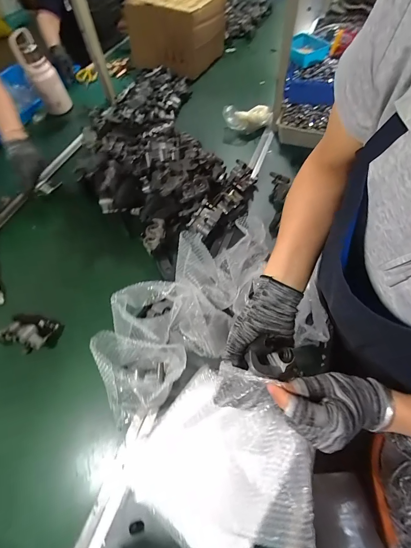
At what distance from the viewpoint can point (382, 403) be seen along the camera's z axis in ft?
1.001

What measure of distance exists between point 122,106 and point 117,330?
883mm

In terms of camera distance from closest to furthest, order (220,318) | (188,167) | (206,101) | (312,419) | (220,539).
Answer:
(312,419) < (220,539) < (220,318) < (188,167) < (206,101)

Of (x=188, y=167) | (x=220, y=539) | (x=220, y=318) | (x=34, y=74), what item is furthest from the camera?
(x=34, y=74)

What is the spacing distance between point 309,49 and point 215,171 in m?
0.463

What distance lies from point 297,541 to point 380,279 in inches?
11.58

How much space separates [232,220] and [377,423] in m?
0.528

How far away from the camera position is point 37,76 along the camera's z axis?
97.2 cm

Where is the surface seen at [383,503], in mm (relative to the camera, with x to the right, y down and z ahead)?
(475, 608, 745)

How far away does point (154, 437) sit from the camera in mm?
475

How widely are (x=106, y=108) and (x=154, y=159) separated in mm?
561

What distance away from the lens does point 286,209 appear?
0.395 m

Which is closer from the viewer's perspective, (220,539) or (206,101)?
(220,539)

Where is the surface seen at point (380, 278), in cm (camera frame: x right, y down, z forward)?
(17.0, 0.4, 26.8)

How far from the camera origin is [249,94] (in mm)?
1202

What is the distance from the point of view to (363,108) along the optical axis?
25.5cm

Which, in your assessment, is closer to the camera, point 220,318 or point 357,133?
point 357,133

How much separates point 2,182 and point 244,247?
980 mm

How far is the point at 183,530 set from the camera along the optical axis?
1.331 ft

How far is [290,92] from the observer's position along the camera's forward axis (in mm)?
847

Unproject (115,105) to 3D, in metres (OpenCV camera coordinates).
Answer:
(-0.334, -0.634, 1.058)

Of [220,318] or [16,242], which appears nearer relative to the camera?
[220,318]

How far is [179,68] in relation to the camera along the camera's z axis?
1099mm
